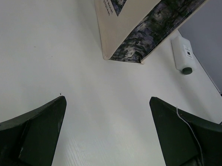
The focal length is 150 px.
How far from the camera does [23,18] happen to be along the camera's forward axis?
15.06 inches

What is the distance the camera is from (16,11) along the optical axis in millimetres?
381

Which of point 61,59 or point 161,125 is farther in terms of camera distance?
point 61,59

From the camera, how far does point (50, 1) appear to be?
0.451m

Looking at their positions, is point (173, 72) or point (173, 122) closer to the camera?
point (173, 122)

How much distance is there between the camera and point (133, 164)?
1.117 feet

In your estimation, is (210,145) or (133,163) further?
(133,163)

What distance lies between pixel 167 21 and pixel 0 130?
408mm

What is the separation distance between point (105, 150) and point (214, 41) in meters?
0.745

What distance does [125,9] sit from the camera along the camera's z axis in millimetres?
363

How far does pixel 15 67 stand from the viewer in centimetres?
31.8

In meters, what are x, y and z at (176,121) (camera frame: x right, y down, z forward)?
(0.043, 0.025, 0.095)

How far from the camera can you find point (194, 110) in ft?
1.723

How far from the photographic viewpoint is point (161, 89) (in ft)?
1.629

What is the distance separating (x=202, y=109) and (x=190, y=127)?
1.865ft

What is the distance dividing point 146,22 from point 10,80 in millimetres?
360

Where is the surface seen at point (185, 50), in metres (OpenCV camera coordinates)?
(0.306, -0.136, 0.593)
